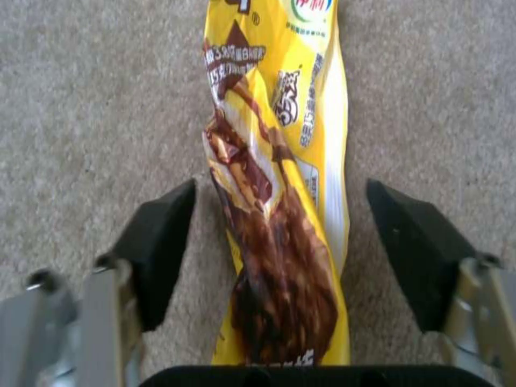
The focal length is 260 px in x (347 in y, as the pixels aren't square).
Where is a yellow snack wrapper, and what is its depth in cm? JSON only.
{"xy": [279, 177], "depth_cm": 9.9}
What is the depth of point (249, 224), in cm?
10.1
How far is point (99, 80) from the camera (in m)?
0.145
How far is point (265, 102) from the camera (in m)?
0.104
